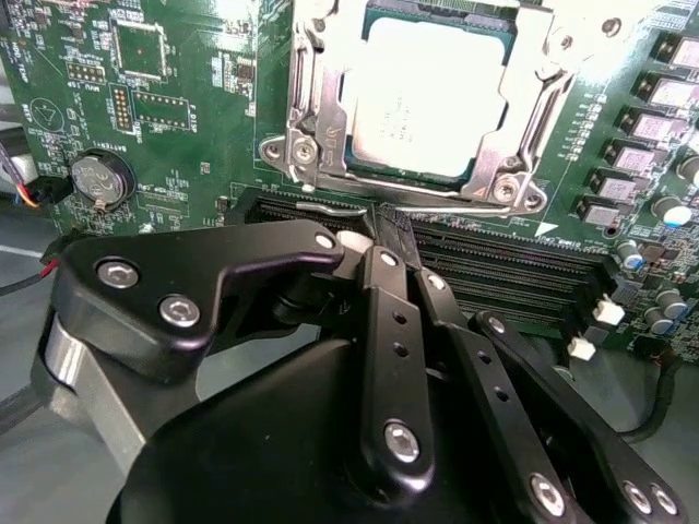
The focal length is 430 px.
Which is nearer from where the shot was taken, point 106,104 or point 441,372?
point 441,372

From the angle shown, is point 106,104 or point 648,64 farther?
point 106,104

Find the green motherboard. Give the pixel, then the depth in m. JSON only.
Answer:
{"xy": [165, 110], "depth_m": 0.149}

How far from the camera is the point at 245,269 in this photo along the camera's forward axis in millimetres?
91

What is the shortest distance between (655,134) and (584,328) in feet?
0.235

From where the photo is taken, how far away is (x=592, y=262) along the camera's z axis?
0.521 ft

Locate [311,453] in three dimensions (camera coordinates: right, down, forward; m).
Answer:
(-0.005, 0.029, 0.064)

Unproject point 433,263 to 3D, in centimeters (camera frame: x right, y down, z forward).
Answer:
(3.3, 0.2, 17.0)

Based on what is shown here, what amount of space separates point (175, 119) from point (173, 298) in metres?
0.099

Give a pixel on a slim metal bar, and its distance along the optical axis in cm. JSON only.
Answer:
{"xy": [439, 210], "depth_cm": 15.5}

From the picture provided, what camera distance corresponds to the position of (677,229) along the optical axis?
0.498 ft

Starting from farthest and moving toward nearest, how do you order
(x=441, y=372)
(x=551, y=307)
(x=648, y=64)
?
(x=551, y=307), (x=648, y=64), (x=441, y=372)

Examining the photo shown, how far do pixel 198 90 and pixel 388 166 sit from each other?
6.8 centimetres

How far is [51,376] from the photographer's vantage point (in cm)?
7.6

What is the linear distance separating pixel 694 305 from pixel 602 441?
0.404 ft

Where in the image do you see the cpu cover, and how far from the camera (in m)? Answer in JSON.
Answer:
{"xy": [316, 110], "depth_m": 0.136}

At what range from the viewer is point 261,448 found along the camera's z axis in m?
0.062

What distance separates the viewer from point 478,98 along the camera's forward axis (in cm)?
12.7

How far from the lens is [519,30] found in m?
0.117

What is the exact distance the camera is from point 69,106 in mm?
153
